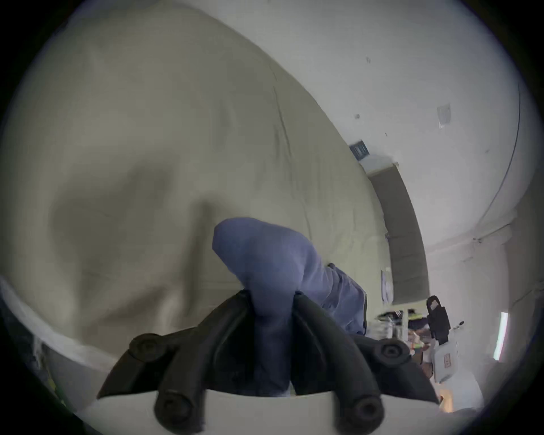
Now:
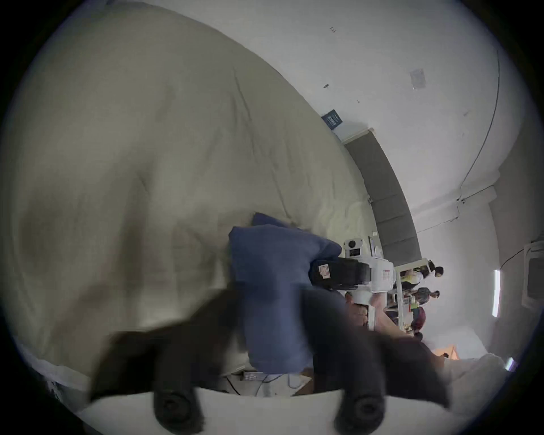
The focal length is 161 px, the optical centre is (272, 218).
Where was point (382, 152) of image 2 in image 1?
[404, 188]
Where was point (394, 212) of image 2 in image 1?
[409, 248]
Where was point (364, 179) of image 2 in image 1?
[384, 214]
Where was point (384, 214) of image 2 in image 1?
[399, 249]
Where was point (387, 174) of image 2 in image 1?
[406, 210]
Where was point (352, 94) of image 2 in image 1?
[379, 129]
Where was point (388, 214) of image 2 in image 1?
[403, 250]
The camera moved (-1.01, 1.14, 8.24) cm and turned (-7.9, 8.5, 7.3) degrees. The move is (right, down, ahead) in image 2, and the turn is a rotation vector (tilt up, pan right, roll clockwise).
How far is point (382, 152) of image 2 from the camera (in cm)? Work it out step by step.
Same point in image 1: (404, 188)
Lens distortion: too large to triangulate
Depth by eye ≈ 103.3 cm
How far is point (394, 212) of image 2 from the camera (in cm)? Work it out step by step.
Same point in image 1: (409, 248)
Lens distortion: too large to triangulate
Depth by eye ≈ 90.6 cm
